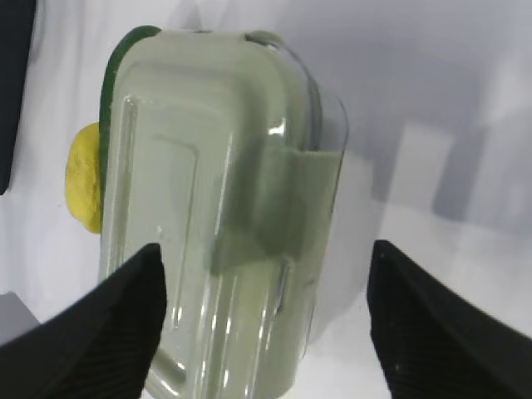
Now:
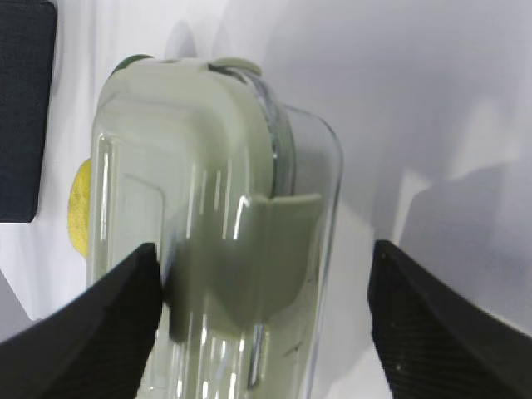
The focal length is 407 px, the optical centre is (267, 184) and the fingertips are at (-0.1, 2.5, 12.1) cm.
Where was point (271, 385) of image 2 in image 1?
[291, 313]
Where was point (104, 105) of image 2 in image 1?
[129, 71]
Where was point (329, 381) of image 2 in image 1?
[326, 320]
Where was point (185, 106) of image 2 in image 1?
[225, 72]
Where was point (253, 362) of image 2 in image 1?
[279, 290]
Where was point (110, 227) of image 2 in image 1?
[133, 186]
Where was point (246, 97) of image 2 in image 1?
[287, 65]
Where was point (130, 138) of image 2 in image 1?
[161, 101]
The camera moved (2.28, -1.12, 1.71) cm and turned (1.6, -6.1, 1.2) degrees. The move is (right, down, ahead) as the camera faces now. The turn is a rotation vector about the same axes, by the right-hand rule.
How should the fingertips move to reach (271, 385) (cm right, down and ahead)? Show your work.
Match in image 1: (291, 313)
Lens distortion: small
Without the rotation = (291, 313) rotated by (-1.6, 6.1, -1.2) degrees = (338, 326)
Shift in x = 338 - 271 = 67 px
Pixels from centre = 338 - 267 = 71 px
Depth = (focal length · move right - pixels from centre · move ahead) / shift = (407 · 2.28 - 71 · 1.71) / 67 = (927.96 - 121.41) / 67 = 806.55 / 67 = 12.0 cm
Right of the camera = (x - centre x) · depth / focal length = (271 - 267) · 12.0 / 407 = 0.1 cm
Down from the camera = (y - centre y) · depth / focal length = (385 - 184) · 12.0 / 407 = 5.9 cm
Offset = (right, down, depth) - fingertips = (0.1, 5.9, 12.0) - (-0.1, 2.5, 12.1) = (0.2, 3.4, -0.1) cm
Between the fingers? no
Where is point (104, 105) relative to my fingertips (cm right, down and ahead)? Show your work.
Match in image 1: (129, 71)
Lens distortion: small
Without the rotation = (129, 71) rotated by (-1.6, 6.1, -1.2) degrees = (174, 89)
Shift in x = 174 - 104 = 70 px
Pixels from centre = 174 - 267 = -93 px
Depth = (focal length · move right - pixels from centre · move ahead) / shift = (407 · 2.28 - (-93) · 1.71) / 70 = (927.96 - (-159.03)) / 70 = 1086.99 / 70 = 15.5 cm
Right of the camera = (x - centre x) · depth / focal length = (104 - 267) · 15.5 / 407 = -6.2 cm
Down from the camera = (y - centre y) · depth / focal length = (105 - 184) · 15.5 / 407 = -3.0 cm
Offset = (right, down, depth) - fingertips = (-6.2, -3.0, 15.5) - (-0.1, 2.5, 12.1) = (-6.1, -5.5, 3.4) cm
Between the fingers? no
